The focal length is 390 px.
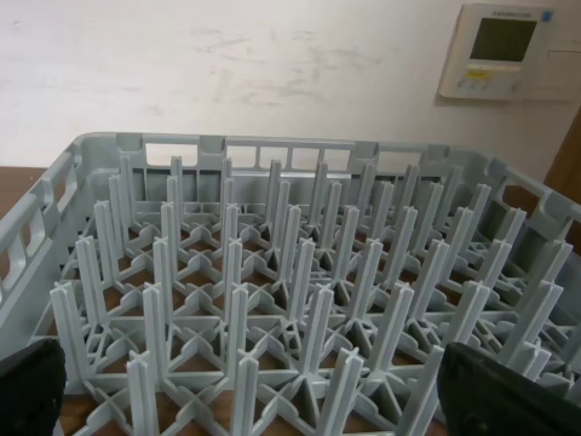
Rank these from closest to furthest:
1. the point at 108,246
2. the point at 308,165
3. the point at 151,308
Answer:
the point at 151,308
the point at 108,246
the point at 308,165

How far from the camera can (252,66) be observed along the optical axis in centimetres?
56.1

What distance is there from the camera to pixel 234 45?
1.780ft

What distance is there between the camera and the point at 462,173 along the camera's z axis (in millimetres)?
538

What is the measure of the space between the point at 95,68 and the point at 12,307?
0.393m

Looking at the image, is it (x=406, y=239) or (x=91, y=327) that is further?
(x=406, y=239)

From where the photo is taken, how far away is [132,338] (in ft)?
0.928

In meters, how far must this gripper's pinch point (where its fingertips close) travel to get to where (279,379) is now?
0.197

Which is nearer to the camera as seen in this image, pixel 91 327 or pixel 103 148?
pixel 91 327

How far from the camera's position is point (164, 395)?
0.255 meters

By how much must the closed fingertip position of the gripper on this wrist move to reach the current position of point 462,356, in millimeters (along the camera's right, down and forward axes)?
(47, -4, -5)

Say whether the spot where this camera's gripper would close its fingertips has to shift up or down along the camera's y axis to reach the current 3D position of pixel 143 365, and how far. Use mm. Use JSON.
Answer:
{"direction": "down", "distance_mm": 34}

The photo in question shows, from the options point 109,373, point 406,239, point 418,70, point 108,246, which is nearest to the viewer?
point 109,373

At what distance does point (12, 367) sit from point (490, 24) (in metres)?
0.702

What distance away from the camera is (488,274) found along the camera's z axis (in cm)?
39.4

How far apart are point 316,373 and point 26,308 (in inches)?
8.51

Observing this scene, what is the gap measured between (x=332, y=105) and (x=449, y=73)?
18.4cm

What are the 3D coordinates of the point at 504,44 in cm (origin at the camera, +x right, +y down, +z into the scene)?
(31.5, -25.9, 61.5)

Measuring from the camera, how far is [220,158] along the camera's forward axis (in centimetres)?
46.6

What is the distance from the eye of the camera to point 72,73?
0.516 metres

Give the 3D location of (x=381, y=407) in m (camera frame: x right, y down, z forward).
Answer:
(0.061, 0.129, 0.275)

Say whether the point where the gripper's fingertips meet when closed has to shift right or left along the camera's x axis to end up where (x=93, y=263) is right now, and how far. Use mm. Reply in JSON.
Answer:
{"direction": "left", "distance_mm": 131}

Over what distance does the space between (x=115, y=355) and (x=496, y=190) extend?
0.457 meters

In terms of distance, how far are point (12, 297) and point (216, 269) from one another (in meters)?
0.171

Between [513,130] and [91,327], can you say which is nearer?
[91,327]

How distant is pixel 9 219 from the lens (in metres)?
0.259

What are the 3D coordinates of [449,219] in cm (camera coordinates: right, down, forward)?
(19.6, 0.2, 51.2)
